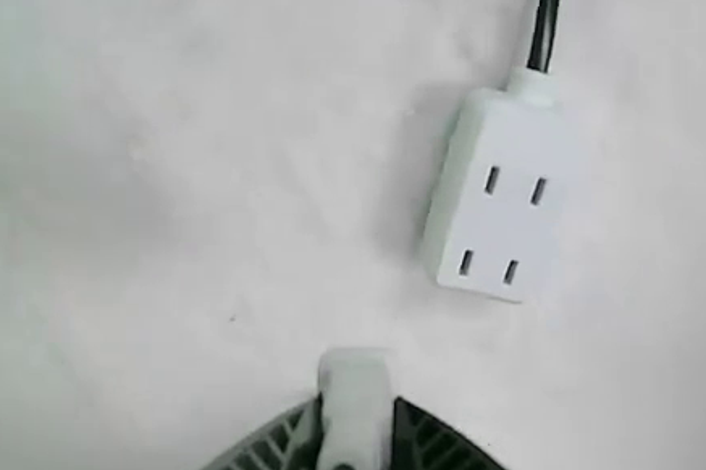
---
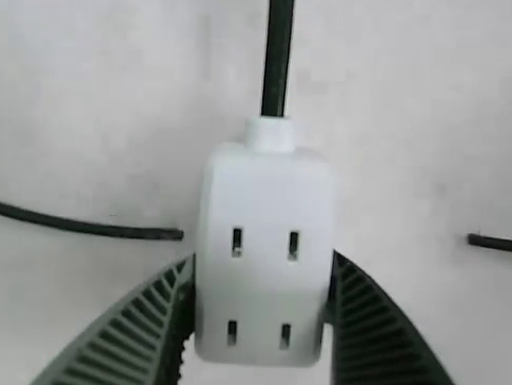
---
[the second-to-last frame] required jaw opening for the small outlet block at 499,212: 3.2 cm.
